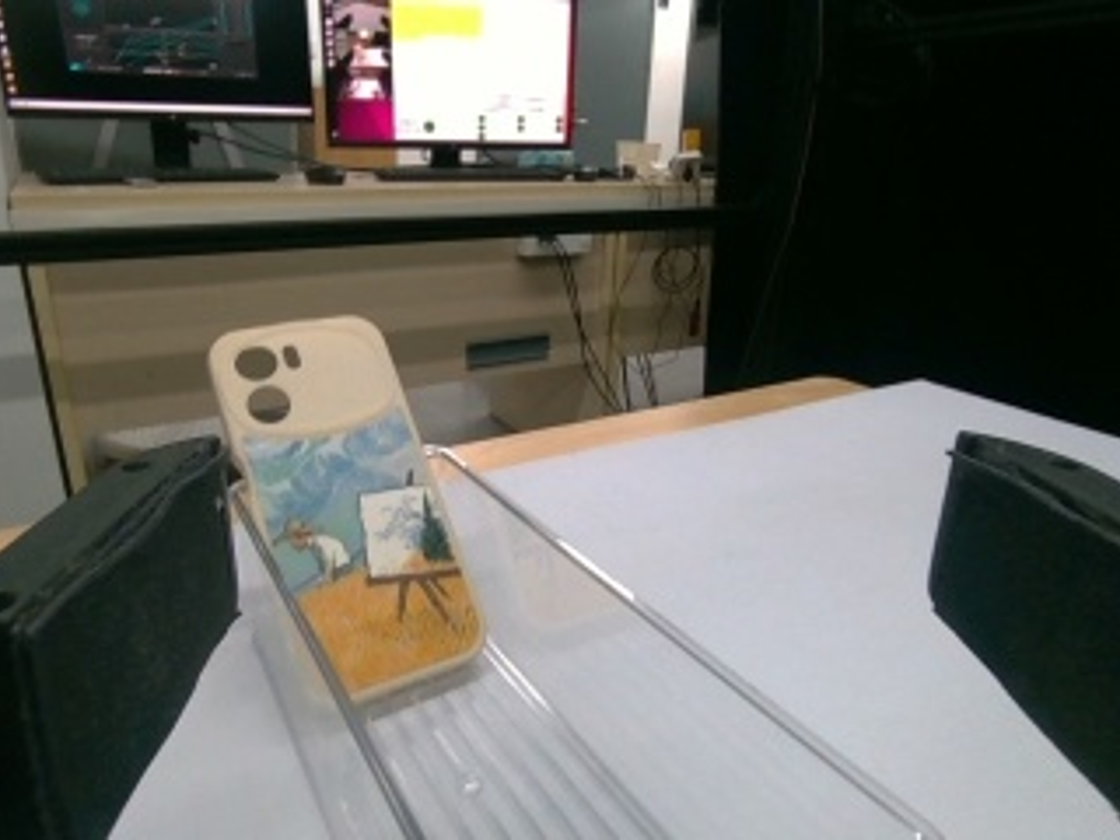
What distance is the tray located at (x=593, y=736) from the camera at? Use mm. 283 millimetres
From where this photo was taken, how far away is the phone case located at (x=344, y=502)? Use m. 0.319 metres
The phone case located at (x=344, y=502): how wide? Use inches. 3.0 inches
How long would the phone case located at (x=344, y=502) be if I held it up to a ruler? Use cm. 16.6 centimetres
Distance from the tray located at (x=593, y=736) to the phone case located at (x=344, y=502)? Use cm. 13.5 centimetres
